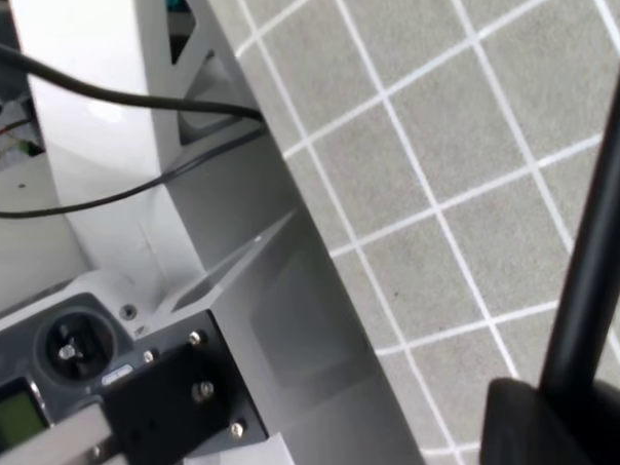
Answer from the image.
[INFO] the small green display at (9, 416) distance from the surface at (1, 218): 15.3 centimeters
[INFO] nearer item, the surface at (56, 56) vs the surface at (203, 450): the surface at (203, 450)
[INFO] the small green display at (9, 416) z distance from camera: 38.4 centimeters
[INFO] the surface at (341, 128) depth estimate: 24.3 centimeters
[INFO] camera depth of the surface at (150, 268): 43.9 centimeters
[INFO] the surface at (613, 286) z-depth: 8.7 centimeters
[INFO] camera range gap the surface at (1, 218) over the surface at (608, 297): 37.4 centimeters
